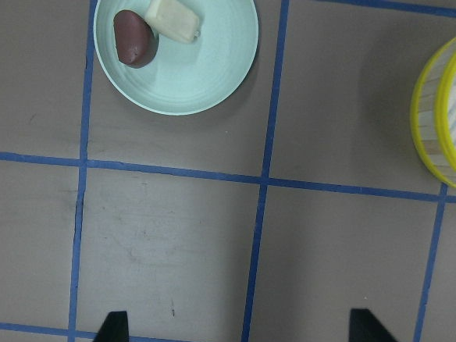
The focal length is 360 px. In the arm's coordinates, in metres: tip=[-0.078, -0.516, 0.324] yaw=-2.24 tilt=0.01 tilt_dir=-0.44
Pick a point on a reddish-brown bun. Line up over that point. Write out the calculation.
Reddish-brown bun: at (134, 37)
Spot straight below the gripper: (218, 208)
Gap right in the picture ≈ -0.097 m
Gap up in the picture ≈ 0.209 m
Picture right, in the arm's axes = (cos(yaw), sin(yaw)) = (cos(-2.24), sin(-2.24)) = (-0.620, -0.784)
Picture up, in the arm's axes = (-sin(yaw), cos(yaw)) = (0.784, -0.620)
Move = gap right × picture right + gap up × picture up = -0.097 × (-0.620, -0.784) + 0.209 × (0.784, -0.620) = (0.224, -0.054) m
Goal = tip + move = (-0.078, -0.516) + (0.224, -0.054) = (0.146, -0.570) m
Distance to move = √(0.224² + (-0.054)²) = 0.230 m
Already lined up (within 0.02 m)? 0.230 ≥ 0.02, so no
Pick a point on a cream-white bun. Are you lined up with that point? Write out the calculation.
Cream-white bun: at (175, 19)
Spot straight below the gripper: (218, 208)
Gap right in the picture ≈ -0.049 m
Gap up in the picture ≈ 0.230 m
Picture right, in the arm's axes = (cos(yaw), sin(yaw)) = (cos(-2.24), sin(-2.24)) = (-0.620, -0.784)
Picture up, in the arm's axes = (-sin(yaw), cos(yaw)) = (0.784, -0.620)
Move = gap right × picture right + gap up × picture up = -0.049 × (-0.620, -0.784) + 0.230 × (0.784, -0.620) = (0.211, -0.104) m
Goal = tip + move = (-0.078, -0.516) + (0.211, -0.104) = (0.133, -0.620) m
Distance to move = √(0.211² + (-0.104)²) = 0.235 m
Lined up (within 0.02 m)? 0.235 ≥ 0.02, so no
